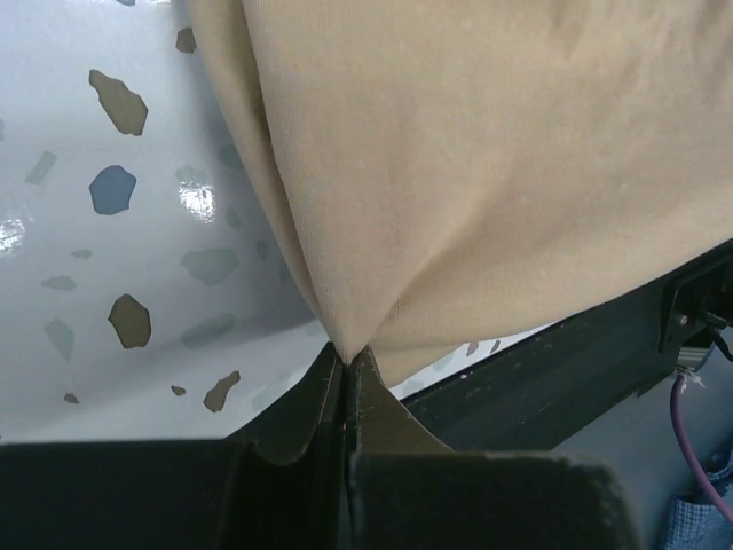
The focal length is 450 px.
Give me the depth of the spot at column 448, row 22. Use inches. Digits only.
6.6
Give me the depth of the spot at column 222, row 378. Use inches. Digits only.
7.1
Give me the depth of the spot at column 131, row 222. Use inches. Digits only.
5.6
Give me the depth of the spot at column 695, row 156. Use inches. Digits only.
9.1
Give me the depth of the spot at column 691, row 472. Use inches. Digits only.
23.3
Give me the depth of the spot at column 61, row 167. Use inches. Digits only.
5.1
